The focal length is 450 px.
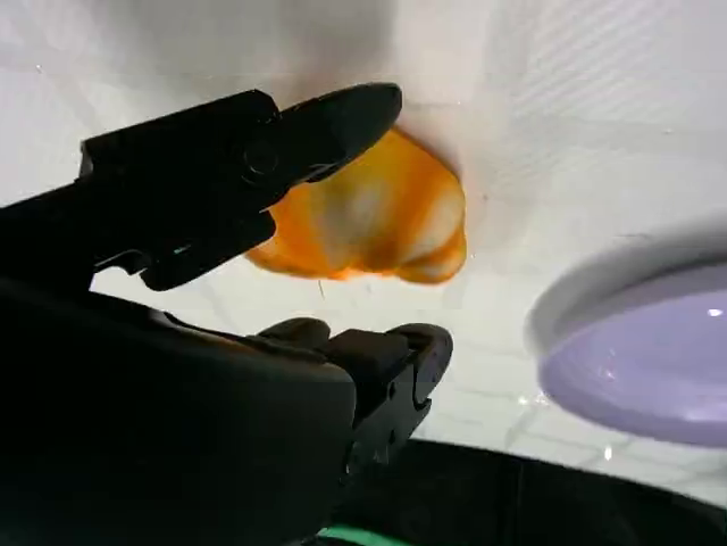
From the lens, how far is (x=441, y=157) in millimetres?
196

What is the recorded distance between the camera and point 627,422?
1.107 feet

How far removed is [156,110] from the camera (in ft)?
0.682

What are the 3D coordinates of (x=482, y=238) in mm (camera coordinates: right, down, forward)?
(62, -18, 230)

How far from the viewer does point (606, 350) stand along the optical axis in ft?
0.934

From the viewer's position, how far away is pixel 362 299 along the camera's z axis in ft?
0.938

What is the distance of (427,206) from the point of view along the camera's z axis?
18.7 centimetres

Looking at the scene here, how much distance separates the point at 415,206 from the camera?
18.7cm

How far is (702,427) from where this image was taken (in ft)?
1.059

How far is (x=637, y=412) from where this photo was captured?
33.5cm

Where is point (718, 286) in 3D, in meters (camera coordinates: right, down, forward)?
(0.160, 0.006, 0.198)
